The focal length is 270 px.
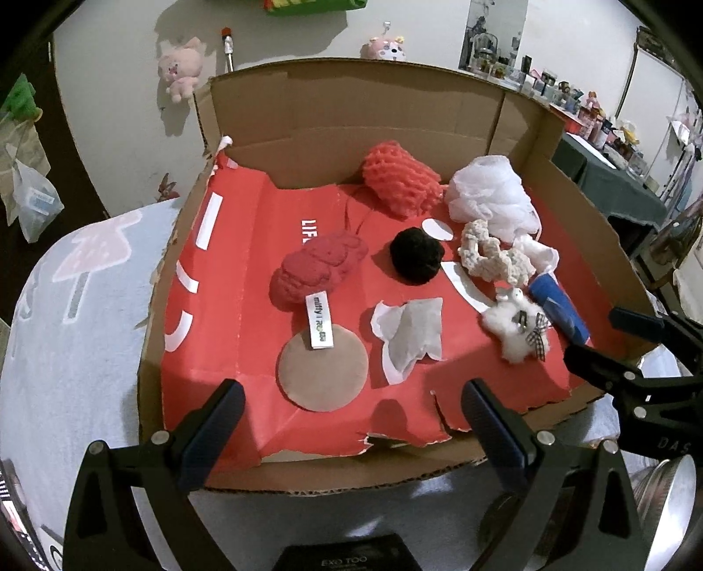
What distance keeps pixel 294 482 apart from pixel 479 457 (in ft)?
0.28

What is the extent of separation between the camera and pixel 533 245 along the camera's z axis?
0.21 m

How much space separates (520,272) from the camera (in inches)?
6.61

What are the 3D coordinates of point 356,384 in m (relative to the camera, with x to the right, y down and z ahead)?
(0.003, 0.046, 0.152)

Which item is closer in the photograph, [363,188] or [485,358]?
[485,358]

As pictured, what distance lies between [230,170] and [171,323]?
16.3 centimetres

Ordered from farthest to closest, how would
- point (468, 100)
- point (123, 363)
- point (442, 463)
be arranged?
point (468, 100)
point (123, 363)
point (442, 463)

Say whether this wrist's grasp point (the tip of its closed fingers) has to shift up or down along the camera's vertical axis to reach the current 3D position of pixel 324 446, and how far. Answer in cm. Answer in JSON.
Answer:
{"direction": "down", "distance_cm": 3.9}

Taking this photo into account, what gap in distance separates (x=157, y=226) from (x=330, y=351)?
242mm

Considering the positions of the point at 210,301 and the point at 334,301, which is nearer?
the point at 210,301

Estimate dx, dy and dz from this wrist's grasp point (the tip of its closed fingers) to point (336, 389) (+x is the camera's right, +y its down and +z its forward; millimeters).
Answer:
(-9, 14, 18)

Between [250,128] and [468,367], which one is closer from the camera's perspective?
[468,367]

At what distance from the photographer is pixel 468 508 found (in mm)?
118

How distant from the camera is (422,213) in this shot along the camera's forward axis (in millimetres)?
247

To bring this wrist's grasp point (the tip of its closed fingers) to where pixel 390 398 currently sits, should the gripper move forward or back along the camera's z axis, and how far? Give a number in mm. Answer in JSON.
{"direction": "forward", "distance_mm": 20}

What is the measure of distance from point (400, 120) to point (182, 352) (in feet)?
0.86

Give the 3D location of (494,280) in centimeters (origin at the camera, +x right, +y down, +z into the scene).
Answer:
(11.6, -2.0, 19.8)

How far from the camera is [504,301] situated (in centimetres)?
18.0

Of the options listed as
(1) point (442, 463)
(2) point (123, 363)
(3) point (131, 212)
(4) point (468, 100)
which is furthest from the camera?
(3) point (131, 212)

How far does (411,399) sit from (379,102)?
244 millimetres

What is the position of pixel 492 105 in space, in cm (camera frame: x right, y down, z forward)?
(14.5, -20.6, 19.3)

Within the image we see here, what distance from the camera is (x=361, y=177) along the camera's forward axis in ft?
0.86

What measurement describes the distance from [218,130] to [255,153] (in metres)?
0.04

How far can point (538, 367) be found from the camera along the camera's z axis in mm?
164

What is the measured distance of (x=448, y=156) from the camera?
0.815 feet

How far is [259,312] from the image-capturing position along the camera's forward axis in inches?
6.81

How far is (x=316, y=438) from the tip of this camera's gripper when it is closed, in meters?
0.04
